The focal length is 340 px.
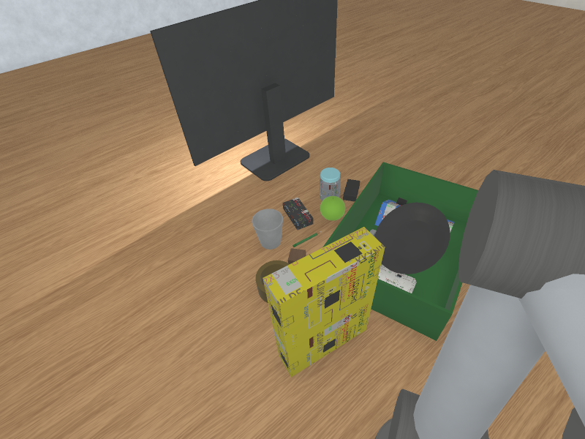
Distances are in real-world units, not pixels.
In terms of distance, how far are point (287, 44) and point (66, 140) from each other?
103.9cm

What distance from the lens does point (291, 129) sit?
1379 mm

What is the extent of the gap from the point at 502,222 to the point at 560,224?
3.7 cm

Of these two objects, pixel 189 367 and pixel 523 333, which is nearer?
pixel 523 333

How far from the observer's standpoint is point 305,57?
3.545 feet

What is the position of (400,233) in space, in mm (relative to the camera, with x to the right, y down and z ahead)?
(268, 35, 834)

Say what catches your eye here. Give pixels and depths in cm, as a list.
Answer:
- plate [413,238]: 80.7 cm
- box [351,190]: 106.7 cm
- monitor [249,77]: 98.0 cm
- jar [330,183]: 100.6 cm

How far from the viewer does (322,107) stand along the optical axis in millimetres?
1496

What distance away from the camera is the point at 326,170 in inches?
40.35

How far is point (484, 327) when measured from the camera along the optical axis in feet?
1.007

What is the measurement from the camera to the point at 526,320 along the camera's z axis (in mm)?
278

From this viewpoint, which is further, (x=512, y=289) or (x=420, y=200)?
(x=420, y=200)

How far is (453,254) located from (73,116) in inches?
66.51

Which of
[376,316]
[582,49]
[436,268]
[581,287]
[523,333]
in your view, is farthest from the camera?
[582,49]

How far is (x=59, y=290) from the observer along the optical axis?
89.2 centimetres

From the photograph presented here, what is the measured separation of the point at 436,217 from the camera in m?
0.780

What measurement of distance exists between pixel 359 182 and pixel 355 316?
0.528 meters

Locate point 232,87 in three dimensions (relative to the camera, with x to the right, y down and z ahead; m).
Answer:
(-0.172, -0.377, 0.959)
